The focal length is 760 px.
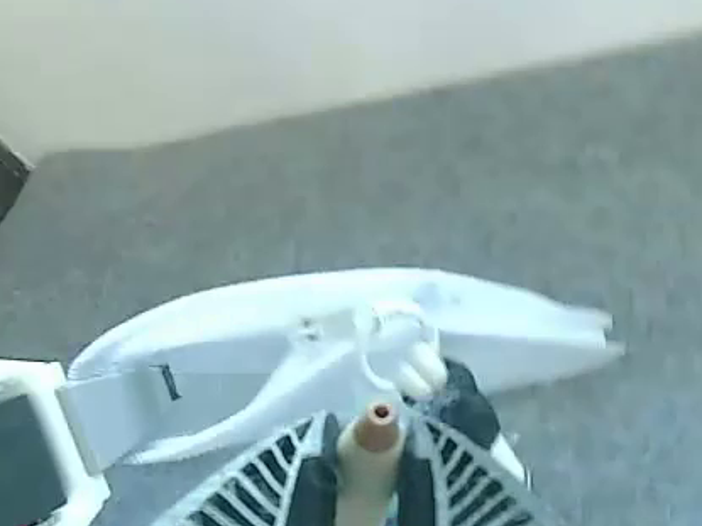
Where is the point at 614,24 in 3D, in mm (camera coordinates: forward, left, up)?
(489, -171, 154)

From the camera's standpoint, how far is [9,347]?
0.65 metres

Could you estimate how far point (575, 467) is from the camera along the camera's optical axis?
344 mm

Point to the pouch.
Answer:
(344,325)

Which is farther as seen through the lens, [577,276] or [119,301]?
[119,301]

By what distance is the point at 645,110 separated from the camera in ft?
1.50

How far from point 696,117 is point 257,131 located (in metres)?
0.37

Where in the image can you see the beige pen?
[354,515]

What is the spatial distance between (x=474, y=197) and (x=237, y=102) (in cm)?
24.4

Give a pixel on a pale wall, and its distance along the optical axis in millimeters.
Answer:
(410,0), 514 millimeters

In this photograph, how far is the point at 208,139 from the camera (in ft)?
2.30

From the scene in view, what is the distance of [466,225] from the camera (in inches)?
18.69

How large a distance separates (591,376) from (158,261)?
37.7 centimetres

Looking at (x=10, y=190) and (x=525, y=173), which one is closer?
(x=525, y=173)

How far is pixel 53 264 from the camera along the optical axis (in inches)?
27.65

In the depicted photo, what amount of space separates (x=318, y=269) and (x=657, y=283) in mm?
225

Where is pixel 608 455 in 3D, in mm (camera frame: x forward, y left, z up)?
(339, -118, -88)

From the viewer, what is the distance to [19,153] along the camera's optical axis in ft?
2.52

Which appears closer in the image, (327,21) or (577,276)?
(577,276)

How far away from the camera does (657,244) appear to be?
15.62 inches
